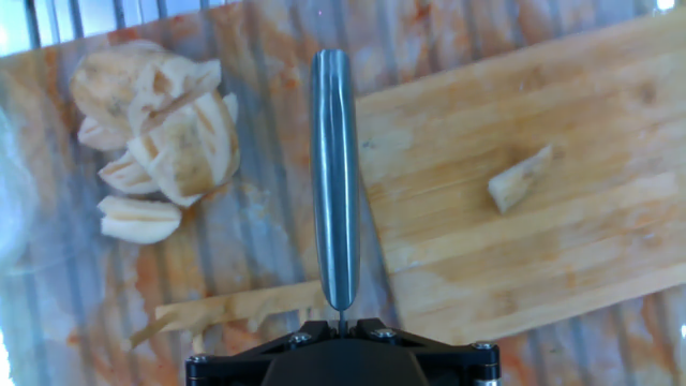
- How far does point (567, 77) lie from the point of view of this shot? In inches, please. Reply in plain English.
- The z-distance from the camera to point (567, 77) is 17.2 inches.
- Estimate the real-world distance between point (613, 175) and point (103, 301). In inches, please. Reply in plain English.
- The segment joining point (613, 175) and point (103, 301) has a length of 18.7 inches.
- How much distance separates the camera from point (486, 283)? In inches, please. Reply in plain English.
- The range from the camera to point (486, 283) is 16.9 inches.
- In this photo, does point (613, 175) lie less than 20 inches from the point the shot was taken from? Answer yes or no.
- yes
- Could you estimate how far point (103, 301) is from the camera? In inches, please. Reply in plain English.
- The z-distance from the camera to point (103, 301) is 17.5 inches.
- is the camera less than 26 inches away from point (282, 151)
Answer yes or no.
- yes
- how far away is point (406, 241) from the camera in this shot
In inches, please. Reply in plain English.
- From where the picture was taken, point (406, 241) is about 16.9 inches away.
